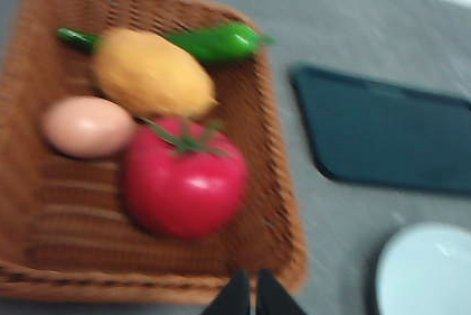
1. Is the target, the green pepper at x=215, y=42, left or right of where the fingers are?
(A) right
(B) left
B
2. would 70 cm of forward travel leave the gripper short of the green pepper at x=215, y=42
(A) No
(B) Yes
A
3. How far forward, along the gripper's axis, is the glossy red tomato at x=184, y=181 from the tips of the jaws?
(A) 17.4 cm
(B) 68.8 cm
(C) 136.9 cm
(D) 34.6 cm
A
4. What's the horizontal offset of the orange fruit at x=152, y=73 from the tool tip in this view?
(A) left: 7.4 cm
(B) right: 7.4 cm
A
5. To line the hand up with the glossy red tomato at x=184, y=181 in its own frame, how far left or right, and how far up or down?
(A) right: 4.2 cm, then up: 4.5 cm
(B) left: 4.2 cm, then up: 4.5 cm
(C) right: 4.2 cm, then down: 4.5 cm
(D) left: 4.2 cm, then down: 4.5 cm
D
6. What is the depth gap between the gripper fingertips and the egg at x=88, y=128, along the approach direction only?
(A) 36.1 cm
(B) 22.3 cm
B
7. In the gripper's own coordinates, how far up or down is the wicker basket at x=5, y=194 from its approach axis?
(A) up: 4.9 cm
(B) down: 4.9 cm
B
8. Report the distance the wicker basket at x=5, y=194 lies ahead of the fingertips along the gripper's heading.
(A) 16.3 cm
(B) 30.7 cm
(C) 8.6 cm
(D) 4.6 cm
A
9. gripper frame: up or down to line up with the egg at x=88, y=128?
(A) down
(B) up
A
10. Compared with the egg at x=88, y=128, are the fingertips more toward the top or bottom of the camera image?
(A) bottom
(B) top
A
